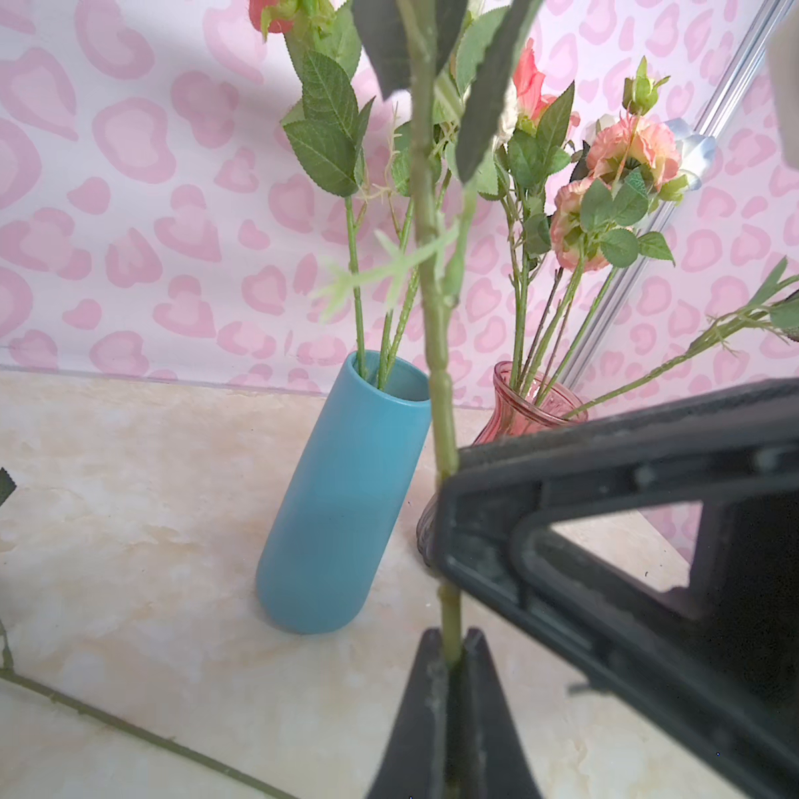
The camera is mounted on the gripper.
Q1. Panning a tight window horizontally from the blue vase @ (349, 487) toward the rose @ (637, 140): is that a pan to the left or right?
A1. right

Q2. In a per-half count of items, which half's total, right or left, does the rose @ (637, 140) add to?
A2. right

Q3. If a vertical line swept across the image from left to right, which would it hit last: the pink vase @ (517, 417) or the blue vase @ (349, 487)?
A3. the pink vase

